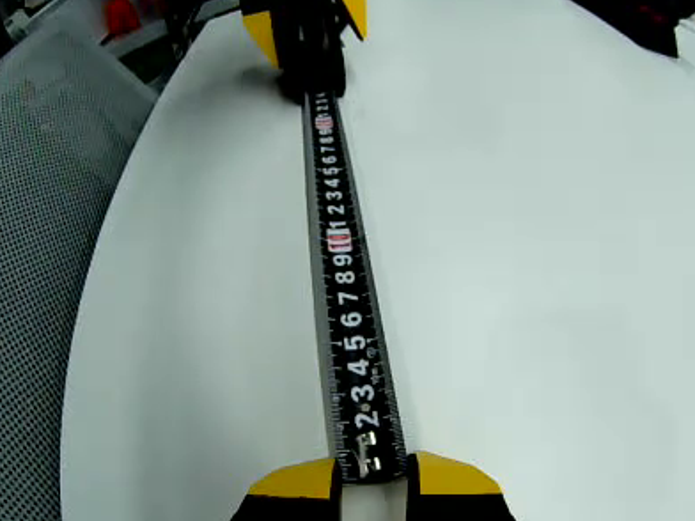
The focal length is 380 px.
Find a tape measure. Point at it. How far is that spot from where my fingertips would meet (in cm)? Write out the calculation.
Where the fingertips would meet: at (384, 444), depth ≈ 12.5 cm
Tape measure: at (367, 445), depth ≈ 11.8 cm
Ahead = object depth − fingertip depth = 11.8 − 12.5 = -0.7 cm
Right of the fingertips ≈ -0.6 cm
Down from the fingertips ≈ -0.3 cm
Distance = √(ahead² + right² + down²) = √((-0.7)² + (-0.6)² + (-0.3)²) = 1.0 cm
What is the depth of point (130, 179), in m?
0.228
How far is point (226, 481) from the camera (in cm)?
12.4
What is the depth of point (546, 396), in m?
0.131
